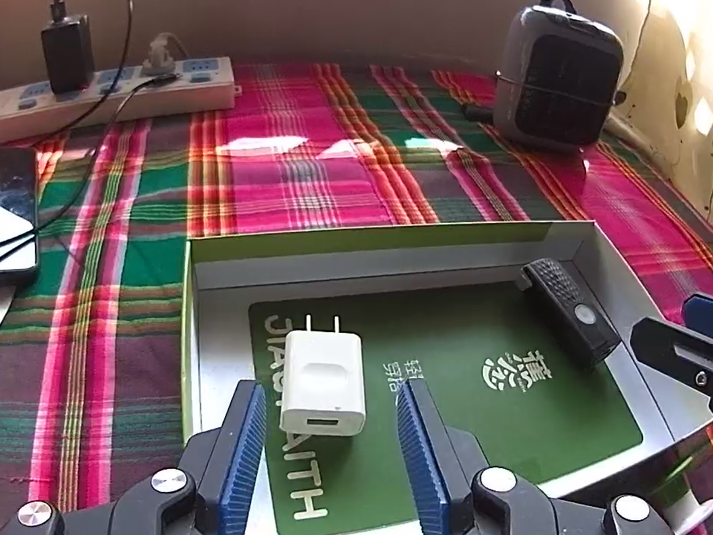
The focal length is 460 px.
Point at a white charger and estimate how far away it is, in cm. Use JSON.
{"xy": [322, 398], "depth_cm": 17.2}
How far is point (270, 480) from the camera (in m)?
0.165
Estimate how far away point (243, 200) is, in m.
0.287
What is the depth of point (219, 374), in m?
0.197
